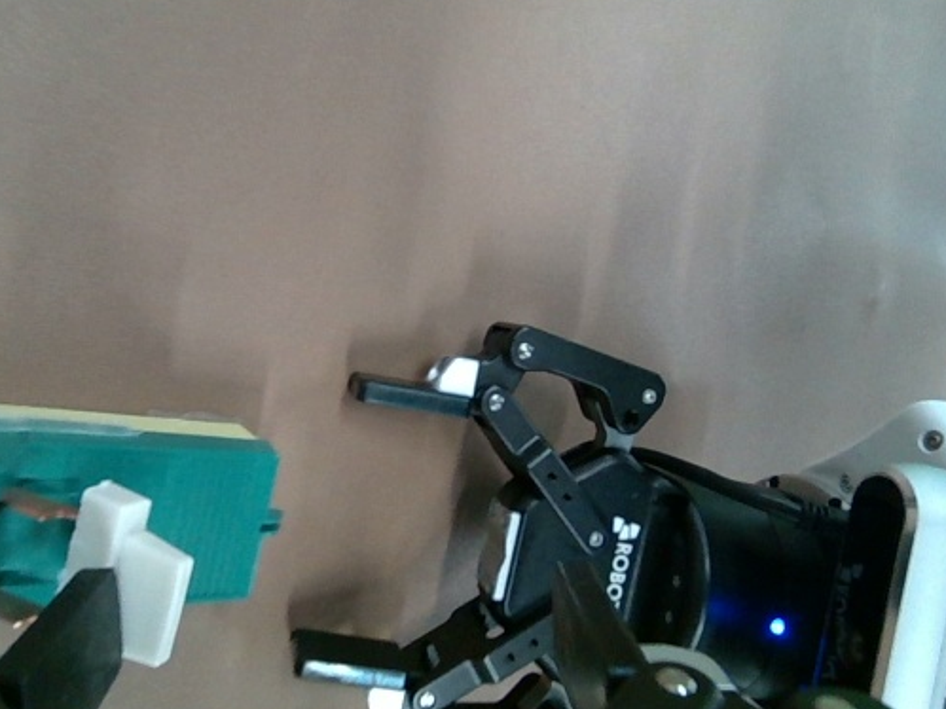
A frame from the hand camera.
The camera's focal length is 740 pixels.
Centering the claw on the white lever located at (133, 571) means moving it 0.040 m to the left and 0.009 m up.
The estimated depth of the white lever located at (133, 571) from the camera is 0.146 m.
